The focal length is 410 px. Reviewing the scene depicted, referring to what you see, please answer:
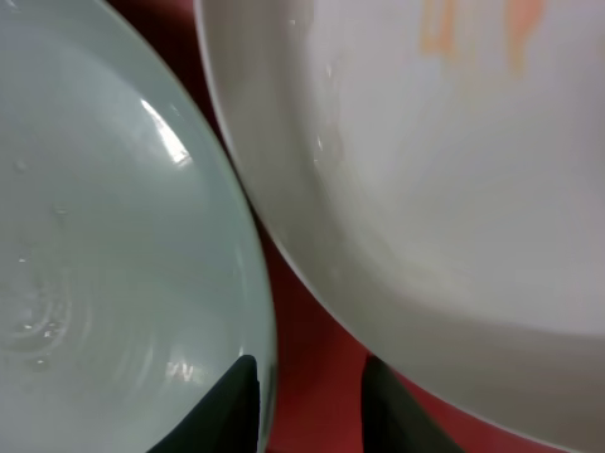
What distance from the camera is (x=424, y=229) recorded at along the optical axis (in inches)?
3.87

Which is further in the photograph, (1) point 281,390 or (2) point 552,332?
(1) point 281,390

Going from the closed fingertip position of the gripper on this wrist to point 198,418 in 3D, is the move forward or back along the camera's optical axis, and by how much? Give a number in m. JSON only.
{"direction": "back", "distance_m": 0.031}

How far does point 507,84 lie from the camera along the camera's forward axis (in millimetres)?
85

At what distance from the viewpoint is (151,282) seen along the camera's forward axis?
11.7 cm

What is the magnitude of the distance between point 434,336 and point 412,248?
0.022 metres

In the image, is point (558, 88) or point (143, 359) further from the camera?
point (143, 359)

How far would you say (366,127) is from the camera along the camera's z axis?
0.310ft

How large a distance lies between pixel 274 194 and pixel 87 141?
56mm

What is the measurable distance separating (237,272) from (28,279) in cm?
6.9

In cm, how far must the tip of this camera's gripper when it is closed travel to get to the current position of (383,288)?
2.7

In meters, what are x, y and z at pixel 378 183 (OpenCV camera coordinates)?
(0.018, -0.010, 0.097)

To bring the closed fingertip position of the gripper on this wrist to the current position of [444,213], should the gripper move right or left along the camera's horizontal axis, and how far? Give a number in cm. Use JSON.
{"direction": "right", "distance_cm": 3.2}

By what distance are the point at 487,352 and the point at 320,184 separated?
0.186ft

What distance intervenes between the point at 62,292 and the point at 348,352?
88 mm

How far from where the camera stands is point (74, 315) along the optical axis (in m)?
0.125

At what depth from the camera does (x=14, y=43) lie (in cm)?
10.5

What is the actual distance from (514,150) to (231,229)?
7.0 centimetres

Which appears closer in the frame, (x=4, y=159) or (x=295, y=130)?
(x=295, y=130)

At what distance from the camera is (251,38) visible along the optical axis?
0.087 metres

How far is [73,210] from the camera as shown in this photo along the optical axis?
116 mm

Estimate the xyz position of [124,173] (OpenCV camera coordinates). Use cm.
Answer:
(-4.7, -1.4, 10.9)

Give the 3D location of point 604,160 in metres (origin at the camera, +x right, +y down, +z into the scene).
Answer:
(0.064, -0.014, 0.085)

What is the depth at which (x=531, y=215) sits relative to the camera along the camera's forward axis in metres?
0.092

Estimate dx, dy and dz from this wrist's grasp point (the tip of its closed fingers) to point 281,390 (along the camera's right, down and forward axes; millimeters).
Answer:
(-8, 17, 32)
